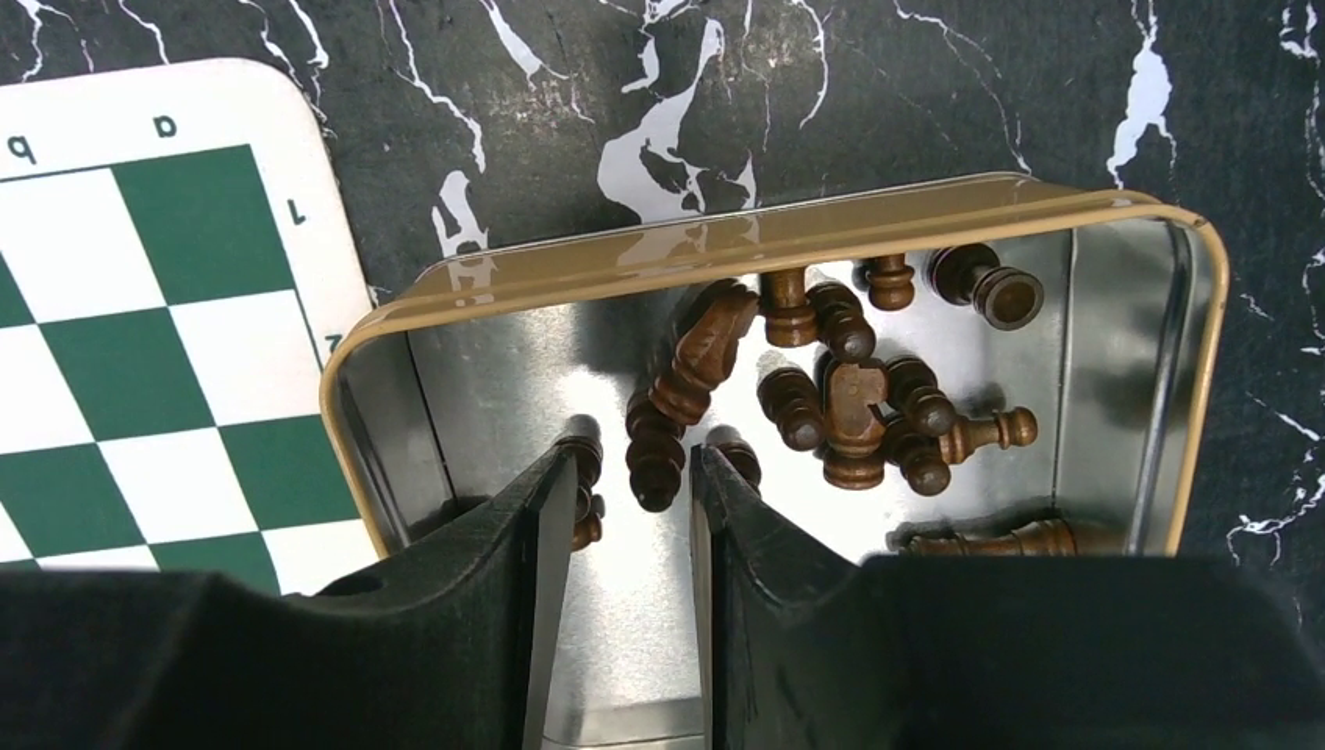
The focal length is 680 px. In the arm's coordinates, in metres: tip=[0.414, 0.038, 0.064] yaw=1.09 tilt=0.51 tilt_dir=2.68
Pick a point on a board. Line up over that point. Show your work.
Board: pixel (186, 292)
Where the gripper would land: (634, 396)
Gap right in the picture: about -0.122 m
Gap up in the picture: about 0.027 m
Picture right, in the arm's axes = (cos(yaw), sin(yaw)) = (cos(1.09), sin(1.09)) = (0.462, 0.887)
Picture up, in the arm's axes = (-sin(yaw), cos(yaw)) = (-0.887, 0.462)
Move = gap right * picture right + gap up * picture up = -0.122 * (0.462, 0.887) + 0.027 * (-0.887, 0.462) = (-0.080, -0.096) m
Target = tip + move = (0.414, 0.038) + (-0.080, -0.096) = (0.334, -0.058) m
Length of the move = sqrt((-0.080)^2 + (-0.096)^2) = 0.125 m
Lined up before the move (within 0.02 m)? 0.125 >= 0.02, so no
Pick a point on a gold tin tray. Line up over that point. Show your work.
Gold tin tray: pixel (513, 347)
Where the gripper would land: (634, 396)
Gap right in the picture: about -0.034 m
Gap up in the picture: about 0.011 m
Picture right, in the arm's axes = (cos(yaw), sin(yaw)) = (cos(1.09), sin(1.09)) = (0.462, 0.887)
Picture up, in the arm's axes = (-sin(yaw), cos(yaw)) = (-0.887, 0.462)
Move = gap right * picture right + gap up * picture up = -0.034 * (0.462, 0.887) + 0.011 * (-0.887, 0.462) = (-0.025, -0.025) m
Target = tip + move = (0.414, 0.038) + (-0.025, -0.025) = (0.389, 0.013) m
Length of the move = sqrt((-0.025)^2 + (-0.025)^2) = 0.035 m
Lined up before the move (within 0.02 m)? 0.035 >= 0.02, so no
